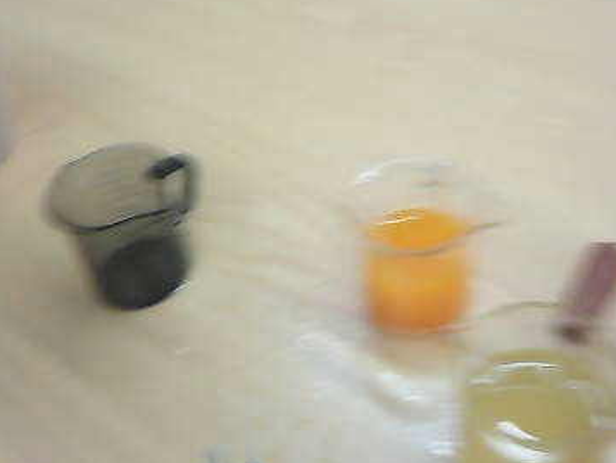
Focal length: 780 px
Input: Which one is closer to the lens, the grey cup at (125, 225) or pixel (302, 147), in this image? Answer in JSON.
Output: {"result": "grey cup at (125, 225)"}
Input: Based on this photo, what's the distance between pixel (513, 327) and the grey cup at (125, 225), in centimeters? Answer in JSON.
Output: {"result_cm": 18.1}
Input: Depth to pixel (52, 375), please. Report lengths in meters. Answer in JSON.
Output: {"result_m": 0.371}
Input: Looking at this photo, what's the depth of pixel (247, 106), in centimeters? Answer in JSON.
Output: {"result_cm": 49.6}
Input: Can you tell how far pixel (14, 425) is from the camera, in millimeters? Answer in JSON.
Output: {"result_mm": 356}
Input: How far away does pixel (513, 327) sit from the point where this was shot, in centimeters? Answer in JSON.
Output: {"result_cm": 35.6}
